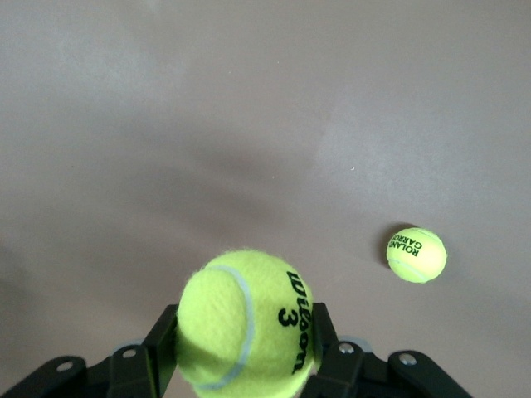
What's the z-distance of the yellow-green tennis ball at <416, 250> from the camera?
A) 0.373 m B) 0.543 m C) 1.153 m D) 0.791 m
A
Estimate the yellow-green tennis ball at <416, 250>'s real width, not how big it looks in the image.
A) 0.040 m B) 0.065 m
B
